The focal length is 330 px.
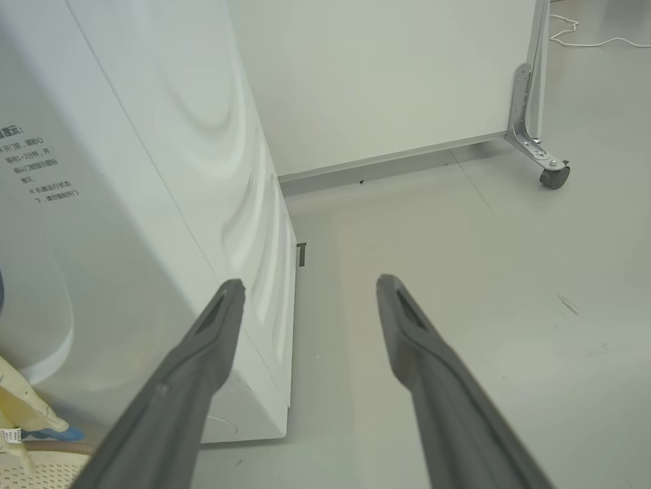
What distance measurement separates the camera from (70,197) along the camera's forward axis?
0.19 metres

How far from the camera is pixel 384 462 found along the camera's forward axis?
429 millimetres

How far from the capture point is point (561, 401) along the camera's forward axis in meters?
0.45

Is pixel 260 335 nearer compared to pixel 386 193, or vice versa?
pixel 260 335

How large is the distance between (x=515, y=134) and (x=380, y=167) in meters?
0.34

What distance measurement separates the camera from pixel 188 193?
279mm

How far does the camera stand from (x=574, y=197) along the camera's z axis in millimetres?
738

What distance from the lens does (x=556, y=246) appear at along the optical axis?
0.65 metres

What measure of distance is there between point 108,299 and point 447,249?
0.60 meters

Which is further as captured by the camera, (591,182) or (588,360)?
(591,182)

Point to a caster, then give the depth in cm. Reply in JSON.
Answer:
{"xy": [555, 175], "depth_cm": 75.0}

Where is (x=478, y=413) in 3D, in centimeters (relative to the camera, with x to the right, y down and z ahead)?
(3.1, 3.4, 6.9)

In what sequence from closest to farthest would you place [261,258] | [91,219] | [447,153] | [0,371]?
[91,219]
[0,371]
[261,258]
[447,153]

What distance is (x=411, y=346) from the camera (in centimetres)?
8.5

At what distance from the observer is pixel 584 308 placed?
54.1 cm

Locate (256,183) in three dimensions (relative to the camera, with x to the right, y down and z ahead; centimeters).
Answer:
(-10.2, -9.0, 49.6)

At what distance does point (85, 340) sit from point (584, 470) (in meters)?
0.55

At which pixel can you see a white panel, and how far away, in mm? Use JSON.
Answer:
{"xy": [387, 67], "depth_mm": 738}

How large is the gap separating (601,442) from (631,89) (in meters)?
1.17
